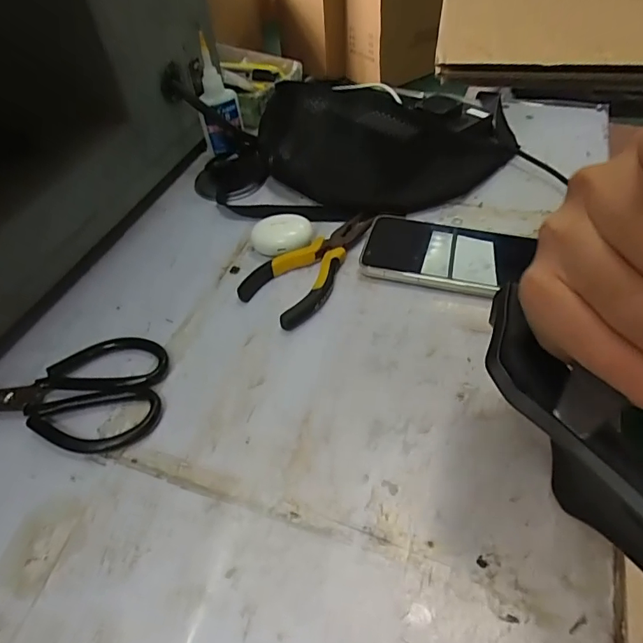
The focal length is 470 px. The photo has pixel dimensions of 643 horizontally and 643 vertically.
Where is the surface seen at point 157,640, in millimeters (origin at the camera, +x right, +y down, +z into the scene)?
(-90, 173, 257)

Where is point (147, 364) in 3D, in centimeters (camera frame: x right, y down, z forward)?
(-14.2, 3.5, 38.6)

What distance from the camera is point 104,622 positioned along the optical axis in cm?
26.4

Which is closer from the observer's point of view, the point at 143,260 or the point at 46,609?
the point at 46,609

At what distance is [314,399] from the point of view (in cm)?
35.0

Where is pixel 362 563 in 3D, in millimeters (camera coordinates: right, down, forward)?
(24, 141, 275)

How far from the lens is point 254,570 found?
0.908 feet

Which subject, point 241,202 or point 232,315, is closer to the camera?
point 232,315

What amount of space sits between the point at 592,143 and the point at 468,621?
51.7 cm

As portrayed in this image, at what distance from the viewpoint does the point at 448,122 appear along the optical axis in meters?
0.519

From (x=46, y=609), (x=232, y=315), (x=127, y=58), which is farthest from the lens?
(x=127, y=58)

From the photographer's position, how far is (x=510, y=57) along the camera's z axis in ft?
3.436

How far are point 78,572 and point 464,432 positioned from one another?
0.842 feet

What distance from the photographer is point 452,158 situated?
506 mm

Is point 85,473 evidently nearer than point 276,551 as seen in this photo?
No

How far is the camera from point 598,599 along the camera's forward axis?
25.5cm

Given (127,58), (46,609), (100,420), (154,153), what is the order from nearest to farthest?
1. (46,609)
2. (100,420)
3. (127,58)
4. (154,153)

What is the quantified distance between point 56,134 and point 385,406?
393 millimetres

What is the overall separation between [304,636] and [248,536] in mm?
63

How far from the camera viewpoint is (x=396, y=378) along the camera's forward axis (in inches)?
14.11

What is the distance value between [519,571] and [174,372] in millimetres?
274

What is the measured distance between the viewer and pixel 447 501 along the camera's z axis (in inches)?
11.56

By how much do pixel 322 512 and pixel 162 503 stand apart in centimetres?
10.5
